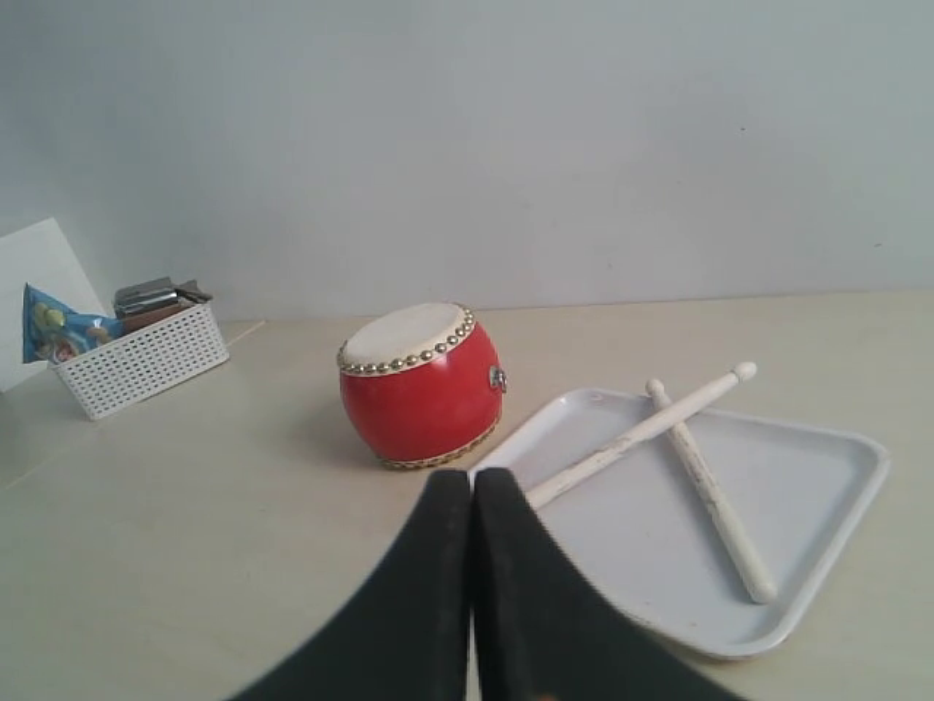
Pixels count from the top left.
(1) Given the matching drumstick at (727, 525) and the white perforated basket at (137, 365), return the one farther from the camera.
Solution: the white perforated basket
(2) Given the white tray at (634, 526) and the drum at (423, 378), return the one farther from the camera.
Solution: the drum
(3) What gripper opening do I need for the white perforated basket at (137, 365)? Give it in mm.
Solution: 92 mm
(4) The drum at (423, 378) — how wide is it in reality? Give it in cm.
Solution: 14 cm
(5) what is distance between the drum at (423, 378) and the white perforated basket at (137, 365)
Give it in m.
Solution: 0.60 m
